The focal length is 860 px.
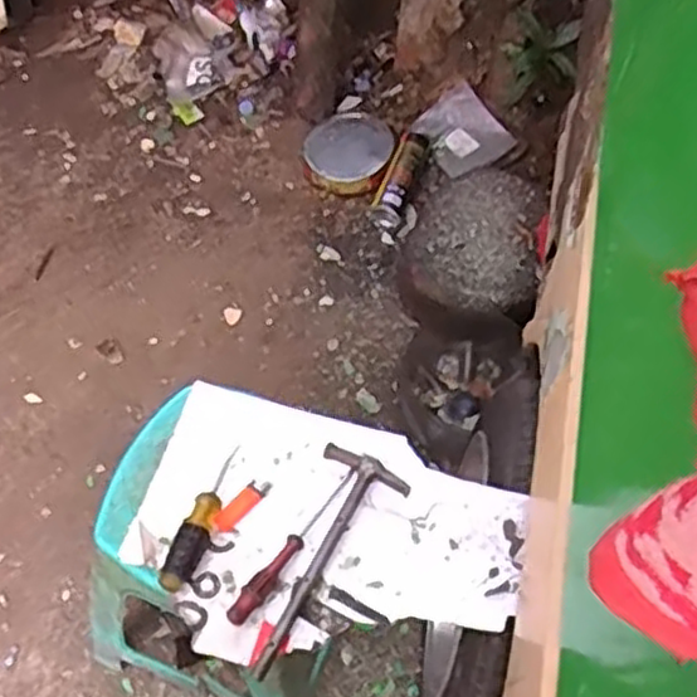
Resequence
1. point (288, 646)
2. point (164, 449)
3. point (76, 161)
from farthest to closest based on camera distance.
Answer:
point (76, 161)
point (164, 449)
point (288, 646)

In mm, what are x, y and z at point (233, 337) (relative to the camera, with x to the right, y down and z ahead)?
(-212, -20, 1575)

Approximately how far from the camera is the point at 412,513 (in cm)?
92.1

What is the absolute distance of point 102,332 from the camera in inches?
61.55

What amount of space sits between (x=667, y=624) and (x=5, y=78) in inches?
74.44

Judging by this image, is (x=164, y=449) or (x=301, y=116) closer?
(x=164, y=449)

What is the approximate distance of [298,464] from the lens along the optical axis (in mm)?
949

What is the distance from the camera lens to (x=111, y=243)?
1.665m

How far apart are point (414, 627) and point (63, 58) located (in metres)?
1.428

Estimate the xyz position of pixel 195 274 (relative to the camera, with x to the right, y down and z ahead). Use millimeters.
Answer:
(-291, -140, 1628)

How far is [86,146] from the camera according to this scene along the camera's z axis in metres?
1.800

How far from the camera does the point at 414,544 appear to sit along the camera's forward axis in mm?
903

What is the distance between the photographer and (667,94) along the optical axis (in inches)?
46.76

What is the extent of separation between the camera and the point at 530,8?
5.336ft

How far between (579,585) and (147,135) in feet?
4.443

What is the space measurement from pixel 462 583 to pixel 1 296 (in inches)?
43.46

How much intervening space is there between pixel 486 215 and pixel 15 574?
994 mm

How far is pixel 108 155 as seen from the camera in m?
1.795

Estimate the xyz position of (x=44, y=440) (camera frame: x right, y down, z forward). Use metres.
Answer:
(-0.521, 0.159, 1.461)

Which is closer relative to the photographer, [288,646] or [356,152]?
[288,646]

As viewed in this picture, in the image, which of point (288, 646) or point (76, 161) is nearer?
point (288, 646)

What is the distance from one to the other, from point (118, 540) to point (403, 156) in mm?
1050

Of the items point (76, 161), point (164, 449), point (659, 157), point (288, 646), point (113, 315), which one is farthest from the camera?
point (76, 161)
